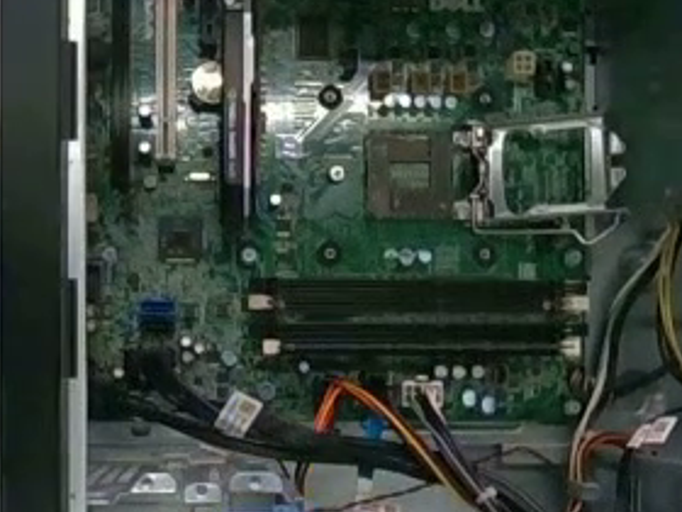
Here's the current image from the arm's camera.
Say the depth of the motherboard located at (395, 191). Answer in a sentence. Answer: The motherboard located at (395, 191) has a depth from the camera of 0.478 m.
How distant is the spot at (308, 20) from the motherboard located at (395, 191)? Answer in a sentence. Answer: The 3D distance between the motherboard located at (395, 191) and the spot at (308, 20) comes to 0.092 m.
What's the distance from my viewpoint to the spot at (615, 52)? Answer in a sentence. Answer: The distance from the camera to the spot at (615, 52) comes out to 0.487 m.
